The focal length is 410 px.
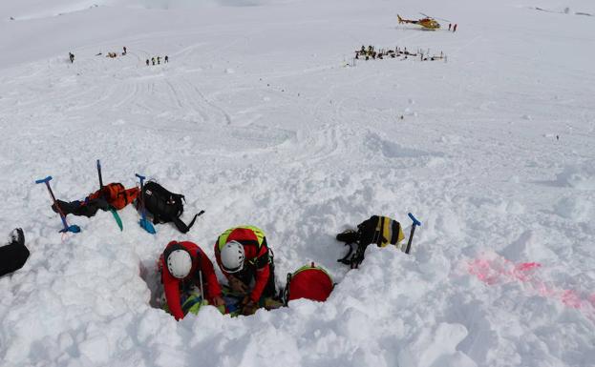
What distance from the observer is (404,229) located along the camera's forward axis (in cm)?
575

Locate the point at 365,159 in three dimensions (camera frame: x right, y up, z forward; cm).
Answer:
(140, 49, 850)

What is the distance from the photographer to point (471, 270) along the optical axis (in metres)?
4.53

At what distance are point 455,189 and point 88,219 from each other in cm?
553

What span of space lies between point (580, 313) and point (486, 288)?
76 centimetres

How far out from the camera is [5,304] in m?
3.72

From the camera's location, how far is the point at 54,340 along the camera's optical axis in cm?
329

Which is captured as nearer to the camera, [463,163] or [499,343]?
[499,343]

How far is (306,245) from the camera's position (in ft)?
19.2

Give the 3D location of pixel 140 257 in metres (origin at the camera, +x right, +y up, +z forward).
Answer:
(-2.08, -0.99, 5.46)

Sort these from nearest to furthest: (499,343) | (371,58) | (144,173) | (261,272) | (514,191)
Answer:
(499,343)
(261,272)
(514,191)
(144,173)
(371,58)

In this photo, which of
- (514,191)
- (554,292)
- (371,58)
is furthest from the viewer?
(371,58)

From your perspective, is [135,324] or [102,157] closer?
[135,324]

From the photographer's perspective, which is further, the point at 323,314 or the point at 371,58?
the point at 371,58

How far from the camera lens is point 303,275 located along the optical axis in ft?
15.6

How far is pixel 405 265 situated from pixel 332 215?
178 centimetres

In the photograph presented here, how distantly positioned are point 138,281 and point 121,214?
136 centimetres

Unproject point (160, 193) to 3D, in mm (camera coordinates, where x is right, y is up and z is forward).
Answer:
(-2056, -144, 6195)

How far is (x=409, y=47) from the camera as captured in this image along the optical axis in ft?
73.0

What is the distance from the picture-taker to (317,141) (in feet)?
30.8

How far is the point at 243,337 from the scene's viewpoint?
3201 millimetres

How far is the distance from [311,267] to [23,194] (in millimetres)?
5337

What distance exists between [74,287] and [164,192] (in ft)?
7.56
